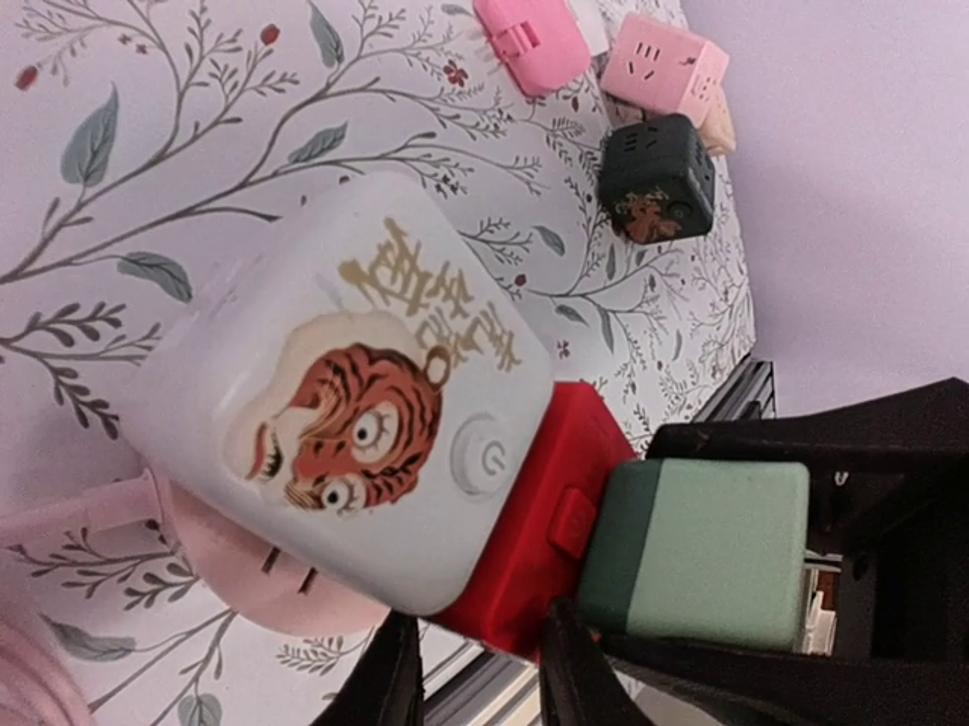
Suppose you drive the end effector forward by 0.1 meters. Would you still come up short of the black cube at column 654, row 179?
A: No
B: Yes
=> B
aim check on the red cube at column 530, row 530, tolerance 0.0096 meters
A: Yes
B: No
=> B
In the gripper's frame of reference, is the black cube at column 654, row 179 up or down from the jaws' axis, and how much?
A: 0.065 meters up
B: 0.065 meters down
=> A
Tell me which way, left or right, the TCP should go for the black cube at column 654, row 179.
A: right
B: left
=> A
